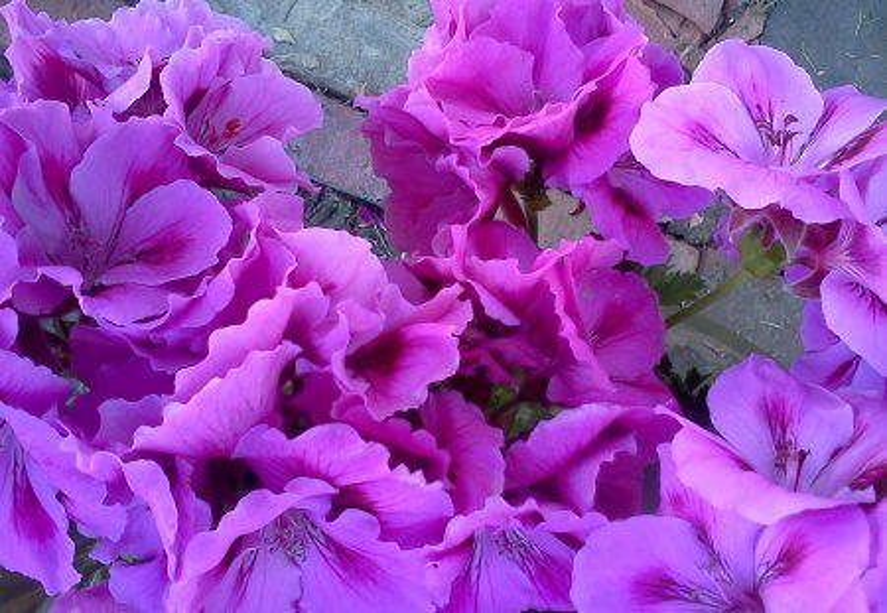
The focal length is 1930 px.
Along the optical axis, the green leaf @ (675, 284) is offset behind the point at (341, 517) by 6 in.
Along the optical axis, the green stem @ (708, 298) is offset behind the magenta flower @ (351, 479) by 3 in.
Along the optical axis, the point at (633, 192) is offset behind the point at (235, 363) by 3 in.
